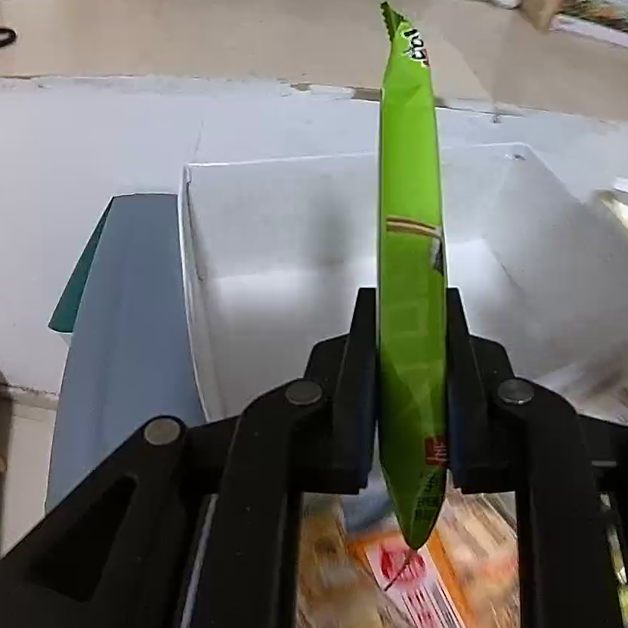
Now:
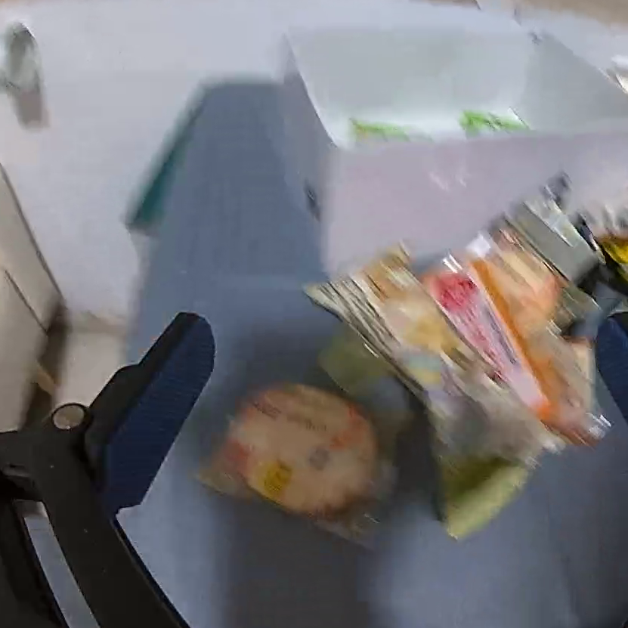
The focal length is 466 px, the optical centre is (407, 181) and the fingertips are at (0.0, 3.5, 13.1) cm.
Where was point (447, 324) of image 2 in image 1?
[387, 611]
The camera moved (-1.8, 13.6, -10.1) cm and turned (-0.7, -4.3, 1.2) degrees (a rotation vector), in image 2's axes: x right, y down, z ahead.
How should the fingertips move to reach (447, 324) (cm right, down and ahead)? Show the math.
Same point in image 1: (387, 611)
Lens distortion: too large to triangulate
Depth ~ 24.7 cm
Right of the camera ~ 2.1 cm
Down from the camera ~ 7.9 cm
From the fingertips = (right, down, depth) - fingertips = (2.1, 7.9, 24.7) - (0.0, 3.5, 13.1) = (2.1, 4.4, 11.6) cm
Would the fingertips close on that exact spot? no
